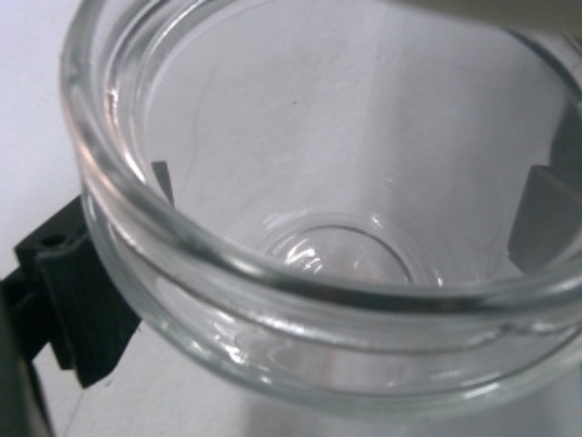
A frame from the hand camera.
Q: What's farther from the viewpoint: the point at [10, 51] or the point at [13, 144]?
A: It's the point at [10, 51].
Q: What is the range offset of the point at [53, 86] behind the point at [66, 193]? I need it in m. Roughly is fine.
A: It's 0.03 m deeper.
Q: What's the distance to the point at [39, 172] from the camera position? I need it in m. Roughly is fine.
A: Its depth is about 0.21 m.
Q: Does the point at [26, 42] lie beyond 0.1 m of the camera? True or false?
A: True.
